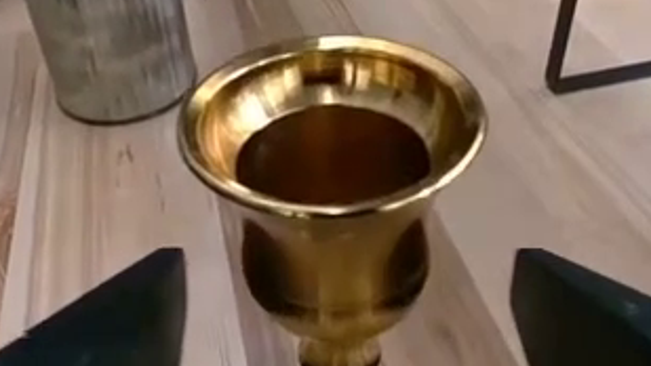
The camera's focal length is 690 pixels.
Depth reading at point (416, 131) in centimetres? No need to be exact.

8

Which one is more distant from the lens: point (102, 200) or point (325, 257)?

point (102, 200)

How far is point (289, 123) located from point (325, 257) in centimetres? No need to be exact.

2

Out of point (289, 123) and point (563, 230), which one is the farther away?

point (563, 230)

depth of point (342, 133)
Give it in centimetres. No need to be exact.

9

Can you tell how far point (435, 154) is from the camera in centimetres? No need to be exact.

8

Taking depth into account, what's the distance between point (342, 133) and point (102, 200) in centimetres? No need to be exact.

24

